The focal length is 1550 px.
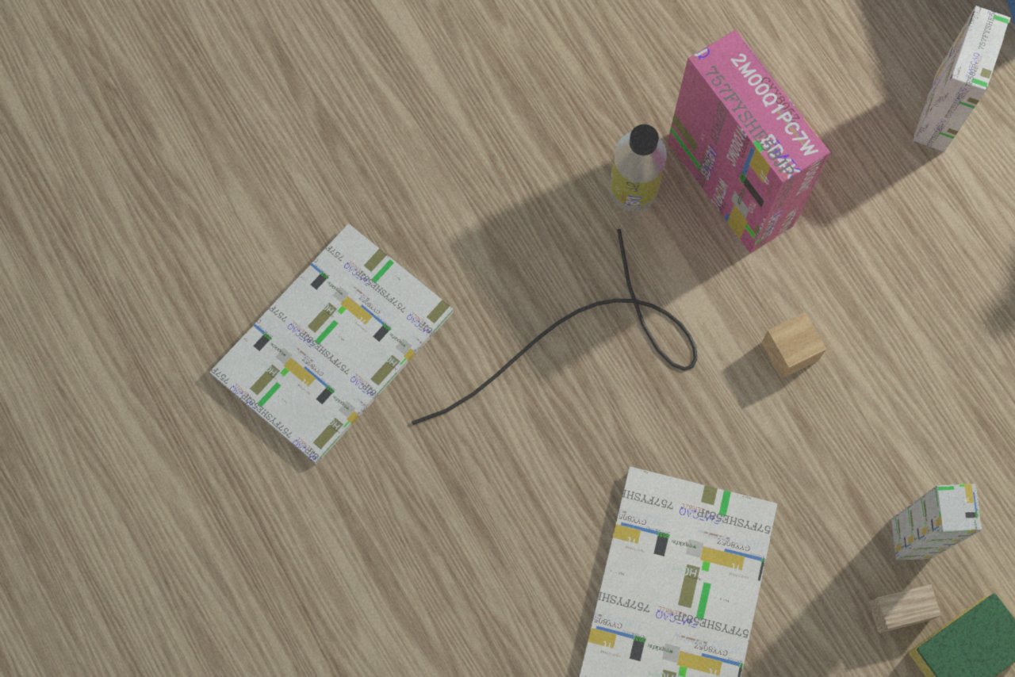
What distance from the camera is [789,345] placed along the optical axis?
5.394ft

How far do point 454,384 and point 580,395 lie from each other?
137 millimetres

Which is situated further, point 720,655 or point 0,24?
point 0,24

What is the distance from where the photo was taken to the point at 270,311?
5.541ft

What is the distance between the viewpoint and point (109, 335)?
5.559 ft

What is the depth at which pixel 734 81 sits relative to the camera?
1.555 meters

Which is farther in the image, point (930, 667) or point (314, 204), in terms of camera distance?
point (314, 204)

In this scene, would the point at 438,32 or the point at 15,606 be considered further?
the point at 438,32

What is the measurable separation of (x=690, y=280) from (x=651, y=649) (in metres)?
0.408

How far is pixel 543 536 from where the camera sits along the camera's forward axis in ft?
5.354

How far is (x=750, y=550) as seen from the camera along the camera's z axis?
5.290 ft

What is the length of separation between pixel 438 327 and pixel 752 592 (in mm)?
438

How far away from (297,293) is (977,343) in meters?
0.745

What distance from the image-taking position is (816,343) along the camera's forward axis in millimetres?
1645

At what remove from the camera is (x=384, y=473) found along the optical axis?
165.1cm

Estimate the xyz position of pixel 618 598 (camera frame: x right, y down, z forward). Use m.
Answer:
(0.114, 0.268, 1.598)

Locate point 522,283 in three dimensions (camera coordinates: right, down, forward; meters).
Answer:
(0.016, -0.061, 1.712)
